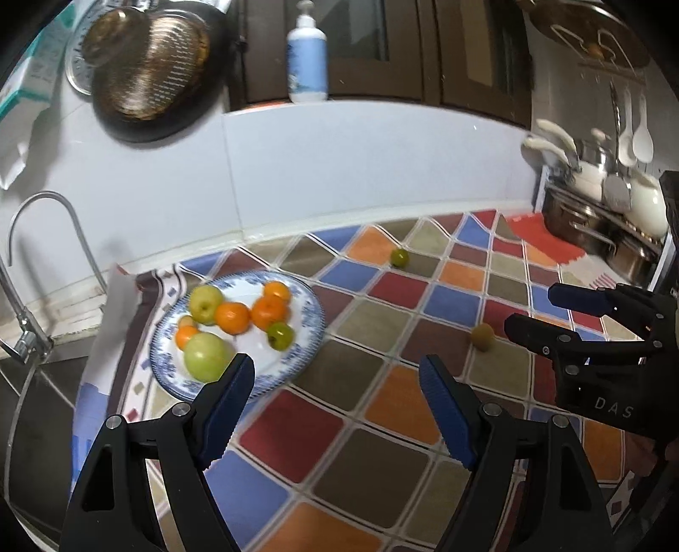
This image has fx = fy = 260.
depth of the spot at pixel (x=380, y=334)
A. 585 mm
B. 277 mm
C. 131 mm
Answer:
B
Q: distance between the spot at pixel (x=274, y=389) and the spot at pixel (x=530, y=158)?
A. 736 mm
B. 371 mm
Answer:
A
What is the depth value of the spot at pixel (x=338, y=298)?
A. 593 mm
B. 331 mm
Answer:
B
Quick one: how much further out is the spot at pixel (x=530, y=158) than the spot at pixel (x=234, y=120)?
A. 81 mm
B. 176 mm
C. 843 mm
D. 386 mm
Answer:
B
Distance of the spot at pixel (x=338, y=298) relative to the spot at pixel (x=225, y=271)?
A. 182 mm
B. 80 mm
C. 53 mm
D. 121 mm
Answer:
A
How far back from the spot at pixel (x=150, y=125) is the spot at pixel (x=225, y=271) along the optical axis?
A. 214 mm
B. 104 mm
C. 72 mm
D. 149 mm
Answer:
D
